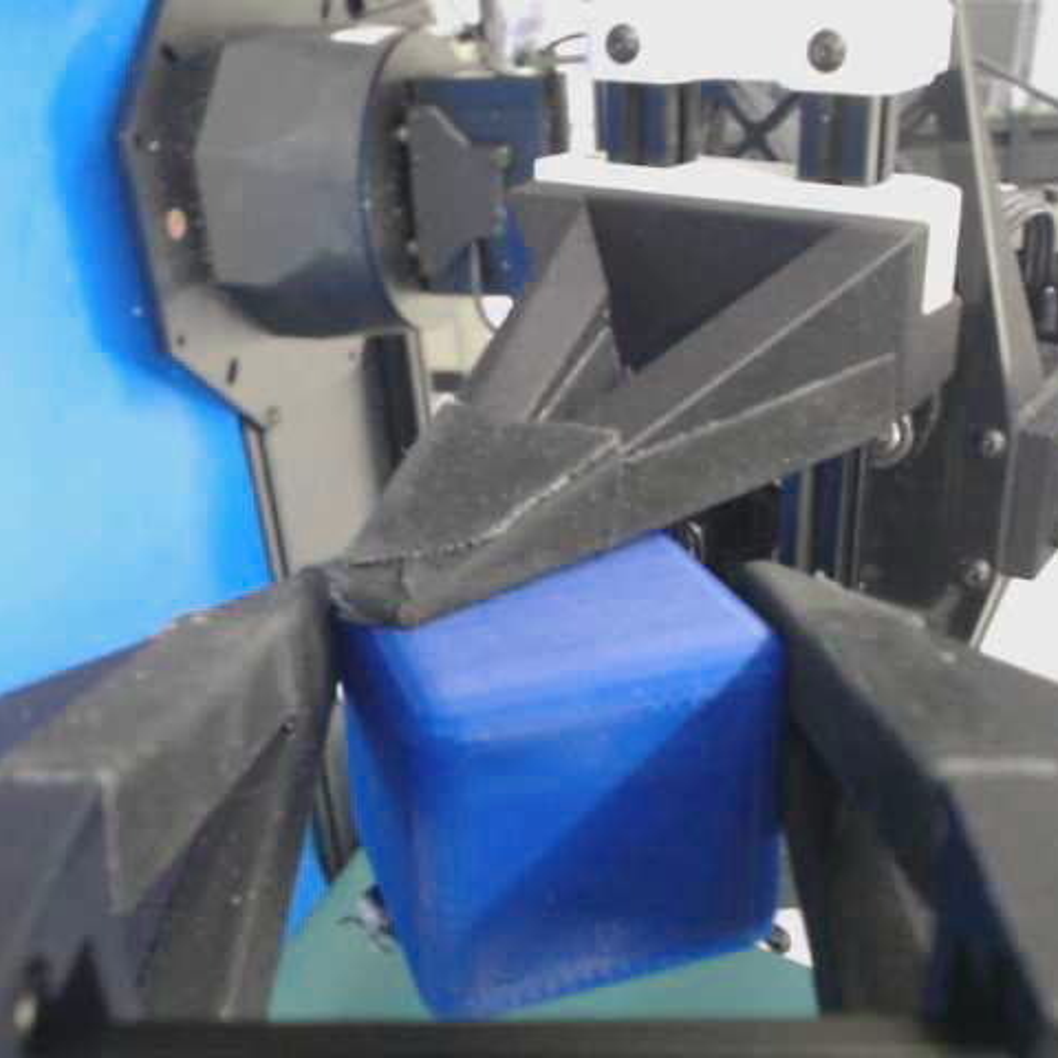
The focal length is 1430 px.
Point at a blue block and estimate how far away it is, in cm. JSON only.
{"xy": [567, 743], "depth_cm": 13.6}
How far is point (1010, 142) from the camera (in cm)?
45.4
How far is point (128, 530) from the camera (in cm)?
57.2
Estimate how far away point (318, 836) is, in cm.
72.8
